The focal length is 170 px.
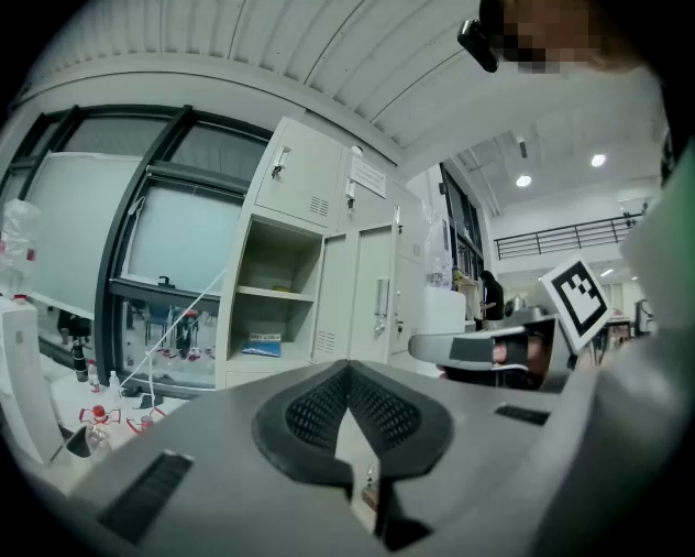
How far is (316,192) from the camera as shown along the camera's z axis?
0.556 meters

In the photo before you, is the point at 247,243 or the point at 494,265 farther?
the point at 494,265

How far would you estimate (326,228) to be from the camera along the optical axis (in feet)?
1.863

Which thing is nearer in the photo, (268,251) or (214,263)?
(268,251)

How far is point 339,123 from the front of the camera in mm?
1236

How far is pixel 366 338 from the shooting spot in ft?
1.357

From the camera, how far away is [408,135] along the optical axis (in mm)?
1440

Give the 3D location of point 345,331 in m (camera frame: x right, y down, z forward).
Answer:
(-0.005, 0.145, 0.438)

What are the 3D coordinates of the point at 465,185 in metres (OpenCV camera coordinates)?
(3.522, -2.778, 3.957)

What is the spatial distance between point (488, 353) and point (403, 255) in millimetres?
737

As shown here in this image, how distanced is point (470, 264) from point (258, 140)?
4773 mm

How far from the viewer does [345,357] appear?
42.0 centimetres

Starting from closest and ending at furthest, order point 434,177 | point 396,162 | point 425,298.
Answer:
point 425,298 → point 396,162 → point 434,177

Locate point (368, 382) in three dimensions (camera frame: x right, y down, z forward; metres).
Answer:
(0.012, 0.059, 0.085)

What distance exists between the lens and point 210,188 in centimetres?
90.2

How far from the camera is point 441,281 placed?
3.464ft

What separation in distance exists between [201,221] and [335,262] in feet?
3.617

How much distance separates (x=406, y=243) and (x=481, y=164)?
505.3 centimetres

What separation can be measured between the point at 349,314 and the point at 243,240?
1.180 ft

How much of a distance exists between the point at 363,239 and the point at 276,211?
28.3 cm

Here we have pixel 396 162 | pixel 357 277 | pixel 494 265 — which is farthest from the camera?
pixel 494 265

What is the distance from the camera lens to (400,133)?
1.435m
